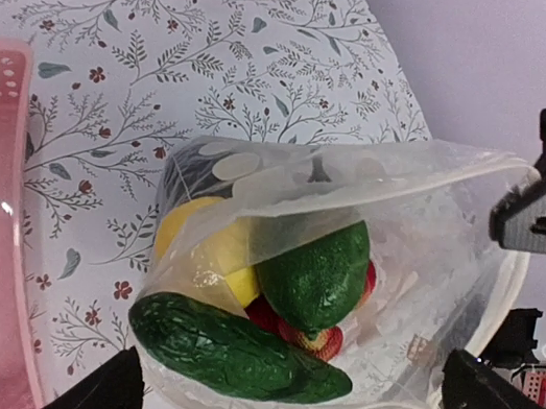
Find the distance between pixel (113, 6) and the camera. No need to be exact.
About 31 centimetres

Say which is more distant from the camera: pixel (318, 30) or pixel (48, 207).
Pixel (318, 30)

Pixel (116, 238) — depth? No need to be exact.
About 29 centimetres

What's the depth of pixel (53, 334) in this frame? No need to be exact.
About 24 centimetres

